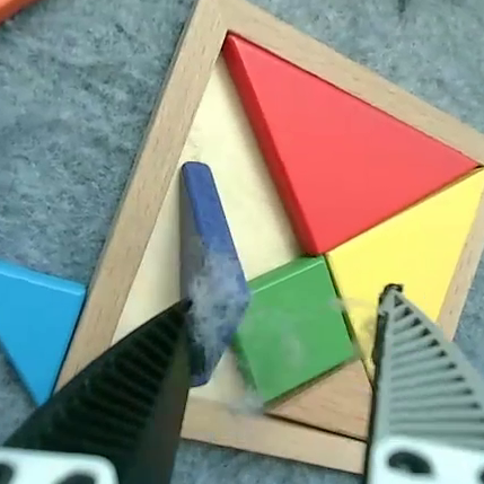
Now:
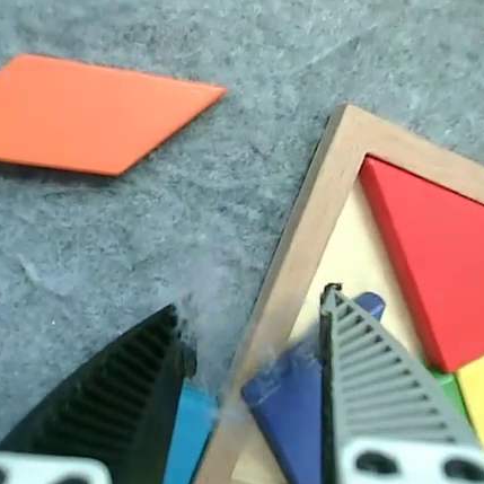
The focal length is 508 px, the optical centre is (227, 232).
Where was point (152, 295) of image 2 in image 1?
[13, 173]
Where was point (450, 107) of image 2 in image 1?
[310, 4]
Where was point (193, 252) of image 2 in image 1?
[57, 130]
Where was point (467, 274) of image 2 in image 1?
[330, 156]
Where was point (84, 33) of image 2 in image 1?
out of view
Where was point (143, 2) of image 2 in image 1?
out of view
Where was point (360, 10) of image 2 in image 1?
out of view
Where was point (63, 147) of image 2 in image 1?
out of view
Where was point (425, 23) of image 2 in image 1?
out of view
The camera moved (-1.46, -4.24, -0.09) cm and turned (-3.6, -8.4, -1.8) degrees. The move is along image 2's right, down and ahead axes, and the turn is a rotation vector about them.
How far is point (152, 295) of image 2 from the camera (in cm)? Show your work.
In image 1: (13, 173)
Lens distortion: small
Without the rotation = (13, 173) rotated by (3.6, 8.4, 1.8) degrees = (97, 139)
Parallax in y = 139 - 295 = -156 px
Pixels from centre = 139 - 232 = -93 px
Depth = (focal length × move down - pixels from centre × move ahead) / parallax = (508 × (-4.24) - (-93) × (-0.09)) / (-156) = (-2153.92 - 8.37) / (-156) = -2162.29 / (-156) = 13.9 cm
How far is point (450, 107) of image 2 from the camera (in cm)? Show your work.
In image 1: (310, 4)
Lens distortion: small
Without the rotation = (310, 4) rotated by (3.6, 8.4, 1.8) degrees = (401, -41)
Parallax in y = -41 - 107 = -148 px
Pixels from centre = -41 - 232 = -273 px
Depth = (focal length × move down - pixels from centre × move ahead) / parallax = (508 × (-4.24) - (-273) × (-0.09)) / (-148) = (-2153.92 - 24.57) / (-148) = -2178.49 / (-148) = 14.7 cm
